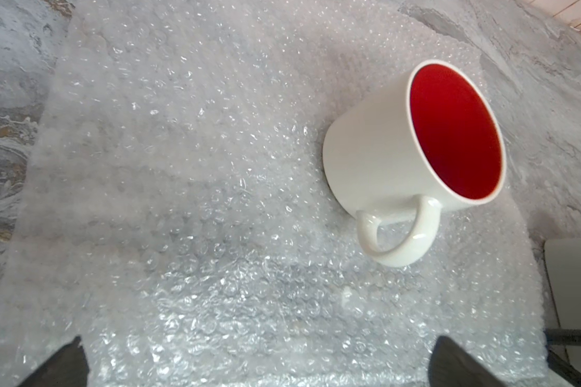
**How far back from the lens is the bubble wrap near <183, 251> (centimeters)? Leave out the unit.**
19.3

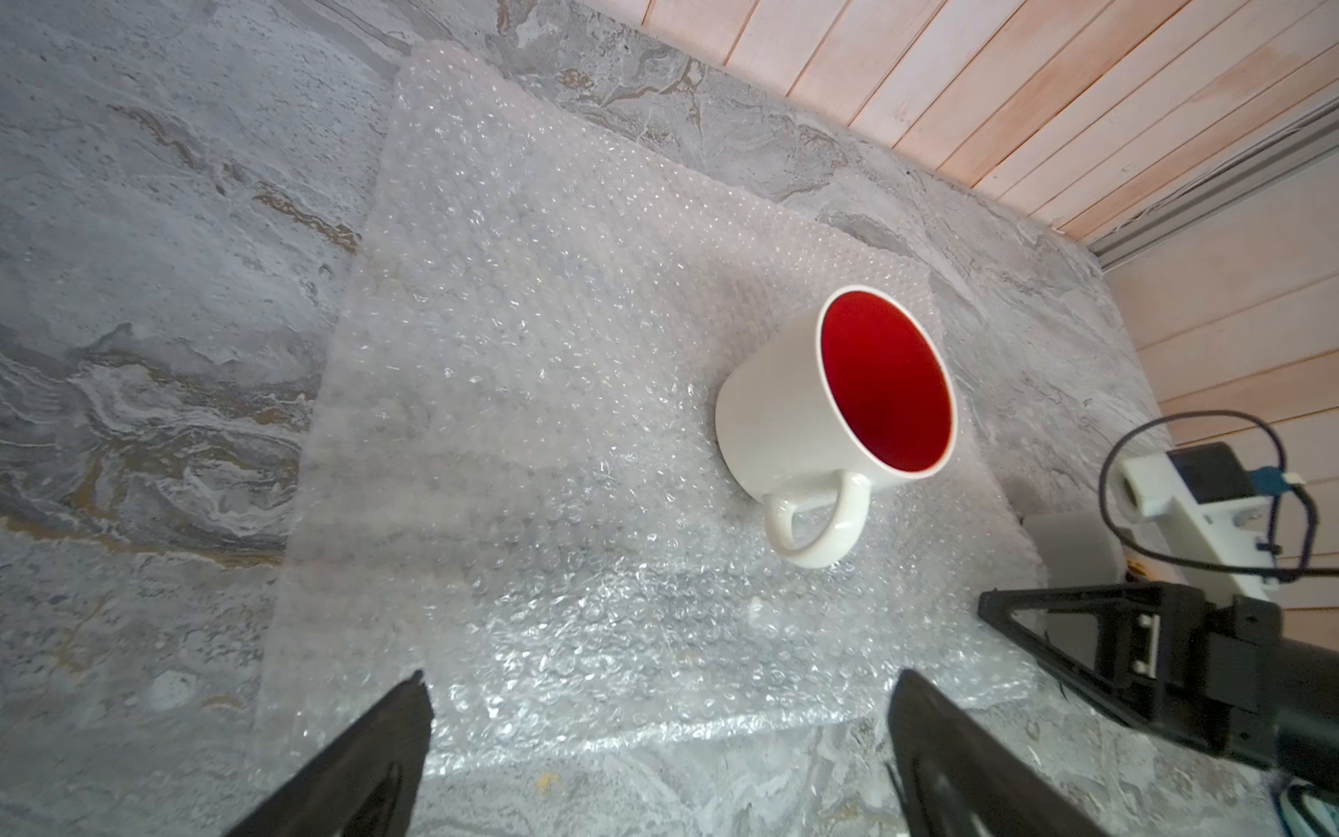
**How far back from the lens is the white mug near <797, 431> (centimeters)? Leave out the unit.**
20.9

